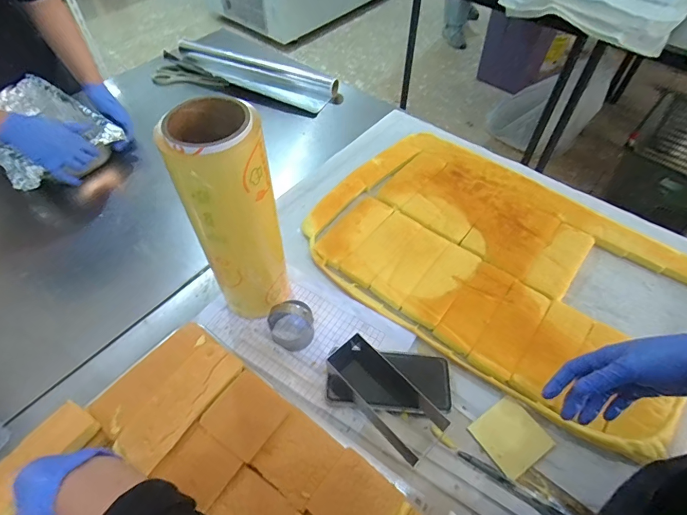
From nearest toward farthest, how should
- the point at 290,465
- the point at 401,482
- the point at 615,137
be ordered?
1. the point at 290,465
2. the point at 401,482
3. the point at 615,137

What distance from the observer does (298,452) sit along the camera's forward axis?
1.465 feet

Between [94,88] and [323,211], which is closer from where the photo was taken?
[323,211]

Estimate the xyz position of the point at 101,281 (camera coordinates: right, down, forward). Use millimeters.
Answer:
(-390, 39, 644)

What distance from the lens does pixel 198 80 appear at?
0.952 meters

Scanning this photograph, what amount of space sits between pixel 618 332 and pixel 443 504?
336 mm

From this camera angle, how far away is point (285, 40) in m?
2.205

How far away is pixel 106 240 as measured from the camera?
691 millimetres

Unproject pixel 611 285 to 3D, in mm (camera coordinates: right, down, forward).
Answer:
(420, 44, 646)

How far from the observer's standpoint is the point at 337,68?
2.176 metres

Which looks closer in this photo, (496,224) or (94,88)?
(496,224)

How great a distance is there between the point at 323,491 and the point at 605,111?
226.8 cm

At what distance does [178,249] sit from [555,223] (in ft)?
2.072

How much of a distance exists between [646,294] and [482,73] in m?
1.859

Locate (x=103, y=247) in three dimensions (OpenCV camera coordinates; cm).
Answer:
(-41.1, -1.7, 68.2)

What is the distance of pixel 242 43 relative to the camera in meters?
1.090

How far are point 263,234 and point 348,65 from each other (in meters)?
1.938

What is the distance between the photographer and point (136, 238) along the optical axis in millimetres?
690

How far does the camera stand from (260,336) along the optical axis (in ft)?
1.869

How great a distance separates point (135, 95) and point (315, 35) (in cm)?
150.0

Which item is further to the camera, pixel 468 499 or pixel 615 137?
pixel 615 137

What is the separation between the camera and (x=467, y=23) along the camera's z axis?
2265 mm

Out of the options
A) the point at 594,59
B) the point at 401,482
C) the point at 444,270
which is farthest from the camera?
the point at 594,59
